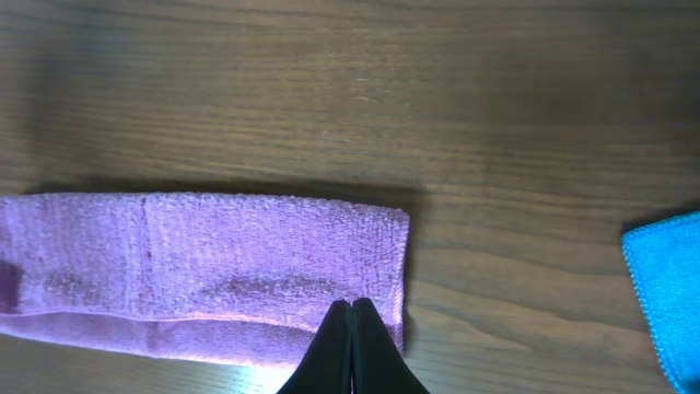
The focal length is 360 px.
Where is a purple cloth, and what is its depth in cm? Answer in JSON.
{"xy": [200, 277], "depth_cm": 22.2}
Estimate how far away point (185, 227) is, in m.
0.220
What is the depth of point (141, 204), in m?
0.227
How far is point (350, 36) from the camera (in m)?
0.230
